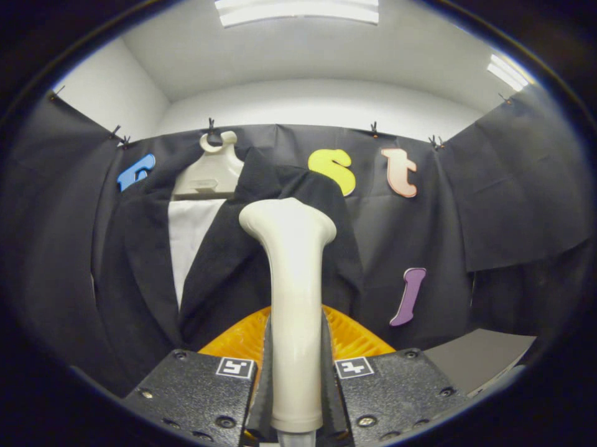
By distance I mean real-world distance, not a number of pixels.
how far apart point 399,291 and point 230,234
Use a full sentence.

A straight line from point 399,291 to point 230,234 would be 71.2 centimeters long.

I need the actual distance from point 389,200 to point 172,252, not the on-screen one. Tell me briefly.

Point 389,200 and point 172,252 are 74.3 centimeters apart.

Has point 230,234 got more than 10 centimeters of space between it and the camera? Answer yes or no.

Yes.

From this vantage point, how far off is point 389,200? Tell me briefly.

The distance between the lens and point 389,200 is 73.7 centimeters.

